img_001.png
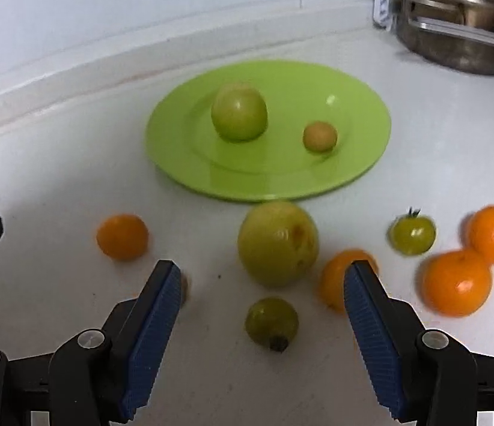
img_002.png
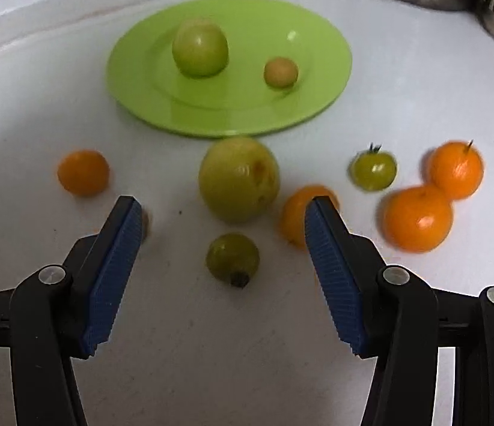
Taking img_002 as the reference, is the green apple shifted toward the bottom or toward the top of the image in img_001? toward the bottom
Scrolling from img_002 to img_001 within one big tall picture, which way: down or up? up
